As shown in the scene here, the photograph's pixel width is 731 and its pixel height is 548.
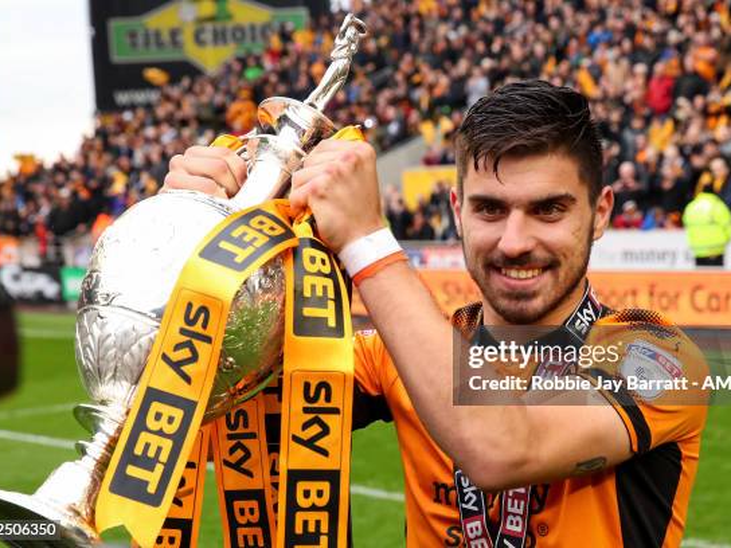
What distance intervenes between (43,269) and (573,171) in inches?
671

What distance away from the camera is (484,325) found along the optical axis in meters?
1.92

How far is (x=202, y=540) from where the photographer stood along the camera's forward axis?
5261 mm

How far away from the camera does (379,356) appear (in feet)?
6.82

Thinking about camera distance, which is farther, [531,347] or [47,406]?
[47,406]

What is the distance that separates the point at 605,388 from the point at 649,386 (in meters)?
0.08

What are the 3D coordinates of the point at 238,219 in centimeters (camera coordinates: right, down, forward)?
(-19, -8, 156)

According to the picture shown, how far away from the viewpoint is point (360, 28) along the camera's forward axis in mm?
1808

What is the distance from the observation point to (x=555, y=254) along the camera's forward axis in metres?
1.70

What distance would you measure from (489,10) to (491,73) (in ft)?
8.00

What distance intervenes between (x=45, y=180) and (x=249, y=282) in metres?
25.7

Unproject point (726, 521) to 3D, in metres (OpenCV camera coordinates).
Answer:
(1.82, 1.25, 5.31)

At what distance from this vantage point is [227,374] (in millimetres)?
1538

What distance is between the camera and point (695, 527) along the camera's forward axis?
5245mm

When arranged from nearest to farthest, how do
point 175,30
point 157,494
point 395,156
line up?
point 157,494 < point 395,156 < point 175,30

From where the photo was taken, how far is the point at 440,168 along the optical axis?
55.2ft

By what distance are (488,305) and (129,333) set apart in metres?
0.67

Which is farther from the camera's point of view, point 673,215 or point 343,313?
point 673,215

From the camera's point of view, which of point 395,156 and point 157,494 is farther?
point 395,156

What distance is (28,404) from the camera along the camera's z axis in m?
9.25

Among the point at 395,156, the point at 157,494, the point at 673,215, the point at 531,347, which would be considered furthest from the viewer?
the point at 395,156

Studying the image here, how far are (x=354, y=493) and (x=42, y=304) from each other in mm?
13189

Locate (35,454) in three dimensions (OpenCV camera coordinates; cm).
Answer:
(-227, 125, 731)
